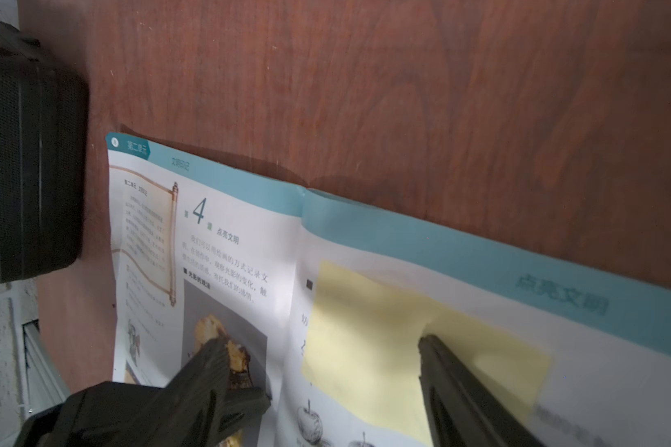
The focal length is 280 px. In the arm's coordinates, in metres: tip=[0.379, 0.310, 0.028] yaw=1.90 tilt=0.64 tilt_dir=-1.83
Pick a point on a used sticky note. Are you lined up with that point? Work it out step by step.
Used sticky note: pixel (368, 329)
Where the gripper would land if it went straight down: (355, 325)
Offset right in the picture ~ 0.006 m
Offset up in the picture ~ 0.000 m
Picture right, in the arm's axes = (cos(yaw), sin(yaw)) = (cos(1.90), sin(1.90)) = (-0.323, 0.946)
Picture up, in the arm's axes = (-sin(yaw), cos(yaw)) = (-0.946, -0.323)
Move = offset right * picture right + offset up * picture up = 0.006 * (-0.323, 0.946) + 0.000 * (-0.946, -0.323) = (-0.002, 0.006) m
New position = tip + move = (0.379, 0.310) + (-0.002, 0.006) = (0.377, 0.316) m
Length of the move = sqrt((-0.002)**2 + 0.006**2) = 0.006 m
Lined up (within 0.02 m)? 0.006 < 0.02, so yes
